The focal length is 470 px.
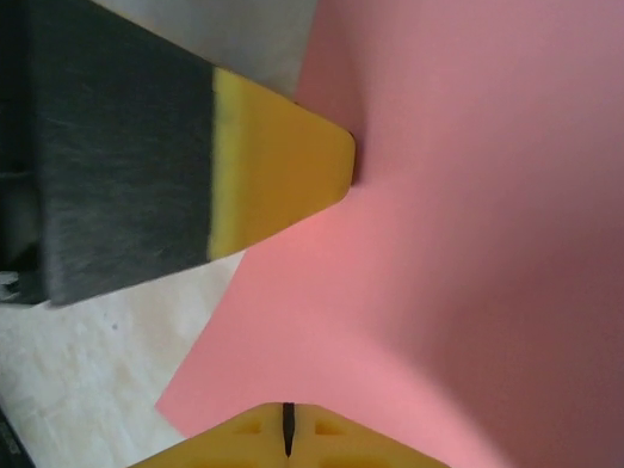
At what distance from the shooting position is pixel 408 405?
11.0 cm

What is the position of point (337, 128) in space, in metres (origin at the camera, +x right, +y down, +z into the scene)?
(0.005, -0.023, 0.105)

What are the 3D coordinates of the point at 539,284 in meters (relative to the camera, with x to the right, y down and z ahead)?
(0.042, 0.009, 0.089)

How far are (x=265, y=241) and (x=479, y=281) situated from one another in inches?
2.51

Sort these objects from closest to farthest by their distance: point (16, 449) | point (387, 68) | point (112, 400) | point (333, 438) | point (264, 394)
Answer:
point (333, 438), point (387, 68), point (264, 394), point (112, 400), point (16, 449)

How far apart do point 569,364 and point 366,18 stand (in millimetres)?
83

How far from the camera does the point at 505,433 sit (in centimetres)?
9.6

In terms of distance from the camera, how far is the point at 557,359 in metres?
0.088

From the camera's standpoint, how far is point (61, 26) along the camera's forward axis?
0.251 feet

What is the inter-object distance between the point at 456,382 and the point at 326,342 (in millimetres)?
37

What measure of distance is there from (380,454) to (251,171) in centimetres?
5.5

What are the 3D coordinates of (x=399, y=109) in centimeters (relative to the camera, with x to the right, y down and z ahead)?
(1.9, -2.7, 10.5)

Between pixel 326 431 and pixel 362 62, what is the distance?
80 millimetres

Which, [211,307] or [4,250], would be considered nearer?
[4,250]

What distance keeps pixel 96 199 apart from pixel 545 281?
3.33 inches

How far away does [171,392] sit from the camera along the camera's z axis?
0.185m

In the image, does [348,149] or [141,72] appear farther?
[348,149]

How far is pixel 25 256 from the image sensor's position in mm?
93

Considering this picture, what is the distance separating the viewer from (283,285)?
0.135 metres

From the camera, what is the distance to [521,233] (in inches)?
3.55

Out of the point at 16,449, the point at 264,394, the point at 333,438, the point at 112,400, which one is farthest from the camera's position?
the point at 16,449

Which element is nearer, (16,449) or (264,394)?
(264,394)

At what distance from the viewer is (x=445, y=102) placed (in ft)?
0.320
